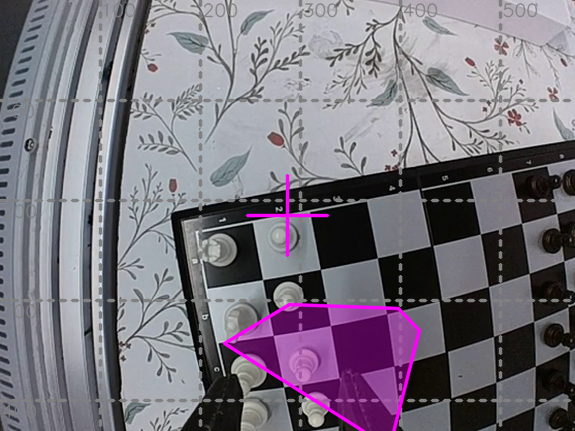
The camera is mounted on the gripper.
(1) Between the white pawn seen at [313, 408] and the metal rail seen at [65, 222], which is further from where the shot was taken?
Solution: The metal rail
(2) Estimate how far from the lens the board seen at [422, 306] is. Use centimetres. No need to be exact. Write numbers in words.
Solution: Eighteen centimetres
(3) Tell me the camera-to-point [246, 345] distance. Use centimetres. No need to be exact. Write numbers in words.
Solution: Eighteen centimetres
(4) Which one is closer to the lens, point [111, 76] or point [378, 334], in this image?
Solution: Point [378, 334]
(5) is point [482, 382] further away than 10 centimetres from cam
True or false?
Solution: True
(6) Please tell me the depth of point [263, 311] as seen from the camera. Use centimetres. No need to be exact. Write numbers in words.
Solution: Nineteen centimetres
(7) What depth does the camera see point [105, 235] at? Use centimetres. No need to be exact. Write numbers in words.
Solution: Twenty-one centimetres
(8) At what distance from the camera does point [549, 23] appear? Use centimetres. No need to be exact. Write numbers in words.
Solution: Eighteen centimetres
